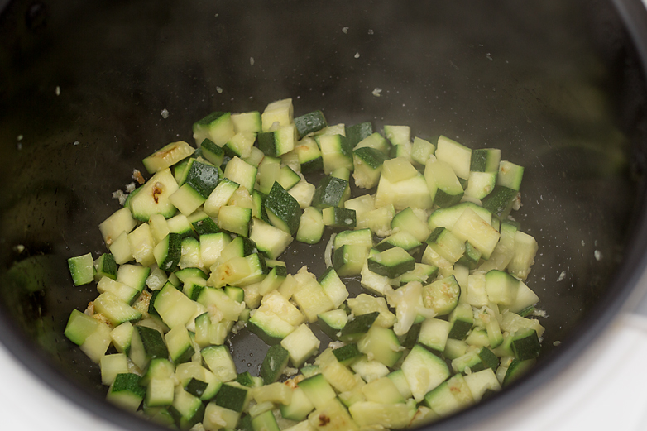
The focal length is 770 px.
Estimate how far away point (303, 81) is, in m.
0.292
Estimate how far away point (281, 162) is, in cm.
29.8
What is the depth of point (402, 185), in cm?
27.8
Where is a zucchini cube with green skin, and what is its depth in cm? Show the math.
Pixel: (424, 371)
Endpoints: (420, 345), (424, 398)
Apparent span = sqrt((424 - 420)^2 + (398 - 345)^2) = 53 px
Actual span: about 1.7 cm
Depth = focal length * actual span / apparent span = 770 * 1.7 / 53 = 24.7 cm
